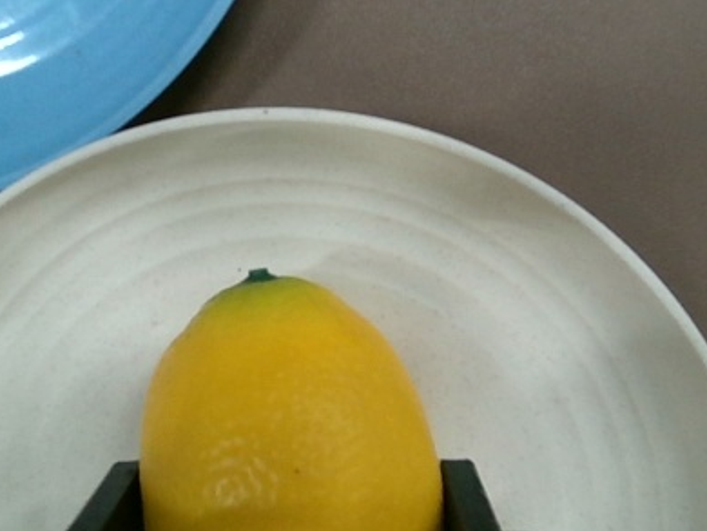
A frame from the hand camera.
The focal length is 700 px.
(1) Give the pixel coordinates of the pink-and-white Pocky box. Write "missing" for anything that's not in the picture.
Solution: missing
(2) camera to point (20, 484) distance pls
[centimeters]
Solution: 17.4cm
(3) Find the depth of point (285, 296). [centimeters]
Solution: 14.6cm
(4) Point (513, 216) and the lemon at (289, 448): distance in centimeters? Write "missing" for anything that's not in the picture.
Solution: 6.8cm
